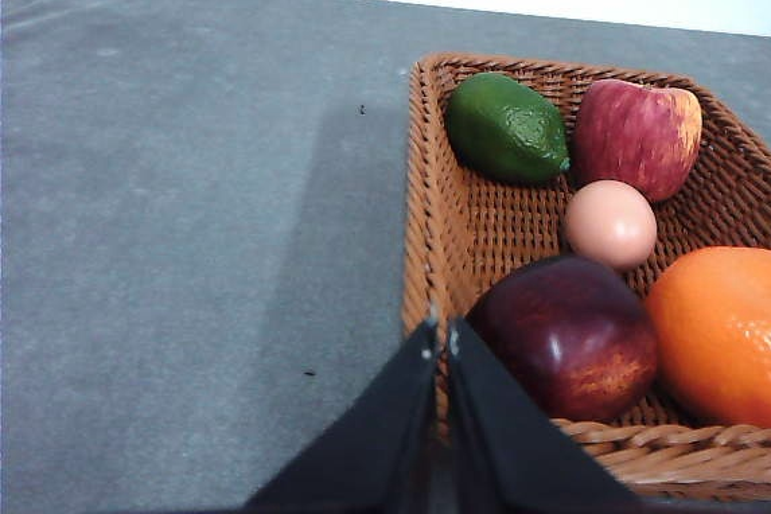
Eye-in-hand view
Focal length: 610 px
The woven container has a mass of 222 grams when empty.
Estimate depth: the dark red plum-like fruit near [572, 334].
19.8 cm
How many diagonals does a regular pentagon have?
A regular pentagon has five diagonals.
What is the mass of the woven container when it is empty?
222 grams
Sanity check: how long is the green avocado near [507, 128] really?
8.2 cm
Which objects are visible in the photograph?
A woven basket holds a green avocado-like fruit, a red apple, an egg, a dark red fruit and an orange, with a black gripper in front of it.
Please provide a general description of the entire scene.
A brown wicker basket containing several fruits and an egg rests on a grey surface, towards the right of the view. The left side of the surface is mostly empty apart from a shadow and a few small dark specks. The dark fingers of a gripper extend into view from the bottom.
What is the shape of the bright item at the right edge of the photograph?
Round, roughly spherical
